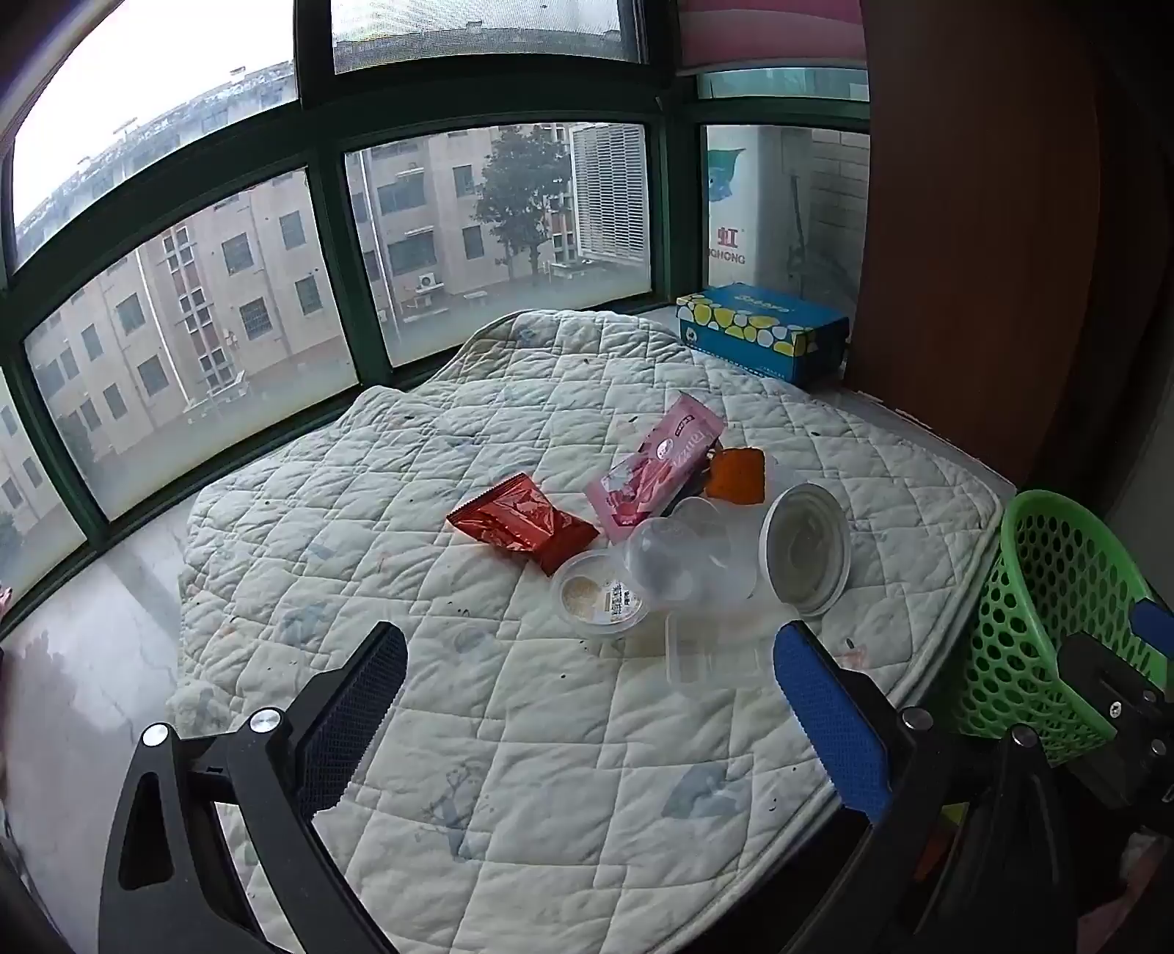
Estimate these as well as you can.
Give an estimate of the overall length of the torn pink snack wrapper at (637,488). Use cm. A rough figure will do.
About 13 centimetres.
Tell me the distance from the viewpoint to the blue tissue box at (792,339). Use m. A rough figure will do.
About 0.50 metres.
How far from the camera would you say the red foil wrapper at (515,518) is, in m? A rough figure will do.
About 0.37 metres.
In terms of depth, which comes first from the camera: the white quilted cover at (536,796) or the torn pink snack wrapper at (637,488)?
The white quilted cover.
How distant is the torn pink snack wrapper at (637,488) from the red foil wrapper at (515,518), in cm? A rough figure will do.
About 10 centimetres.
